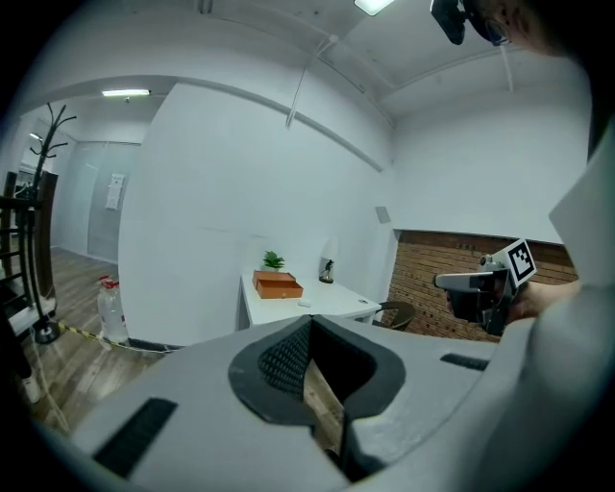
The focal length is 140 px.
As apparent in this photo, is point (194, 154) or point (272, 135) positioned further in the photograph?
point (272, 135)

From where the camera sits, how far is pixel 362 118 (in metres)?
1.350

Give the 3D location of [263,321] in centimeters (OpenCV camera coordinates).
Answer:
(-17.1, 29.4, 50.5)

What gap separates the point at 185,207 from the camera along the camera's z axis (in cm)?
77.7

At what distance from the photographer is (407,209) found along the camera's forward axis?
146.8cm

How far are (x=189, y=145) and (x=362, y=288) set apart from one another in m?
2.158

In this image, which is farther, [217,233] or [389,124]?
[389,124]

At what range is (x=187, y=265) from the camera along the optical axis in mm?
818

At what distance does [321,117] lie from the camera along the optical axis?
43.41 inches

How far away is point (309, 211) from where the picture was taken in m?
1.226

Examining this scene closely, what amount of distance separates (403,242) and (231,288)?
1.917 metres

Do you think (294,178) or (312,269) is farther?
(312,269)

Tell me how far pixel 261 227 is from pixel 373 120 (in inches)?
76.03

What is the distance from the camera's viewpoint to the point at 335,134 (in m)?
1.199

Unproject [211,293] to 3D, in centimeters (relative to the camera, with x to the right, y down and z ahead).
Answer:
(-69.8, 35.5, 91.0)

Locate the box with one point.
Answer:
[278,284]

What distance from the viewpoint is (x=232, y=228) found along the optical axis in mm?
945

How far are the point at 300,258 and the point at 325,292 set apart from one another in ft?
1.237
